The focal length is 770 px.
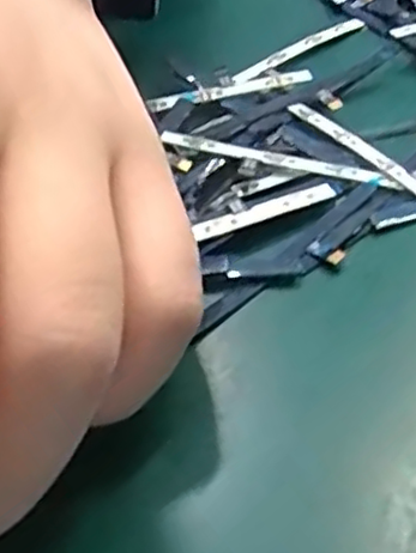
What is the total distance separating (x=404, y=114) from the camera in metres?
0.190

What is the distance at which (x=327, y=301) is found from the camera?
0.577 ft

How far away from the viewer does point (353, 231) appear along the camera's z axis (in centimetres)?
15.9

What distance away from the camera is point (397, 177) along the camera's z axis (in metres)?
0.168

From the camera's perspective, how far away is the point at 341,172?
17.0cm

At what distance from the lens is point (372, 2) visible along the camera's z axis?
227mm

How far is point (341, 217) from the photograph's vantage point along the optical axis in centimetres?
16.3

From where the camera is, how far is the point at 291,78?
19.6 cm

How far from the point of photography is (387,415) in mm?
179
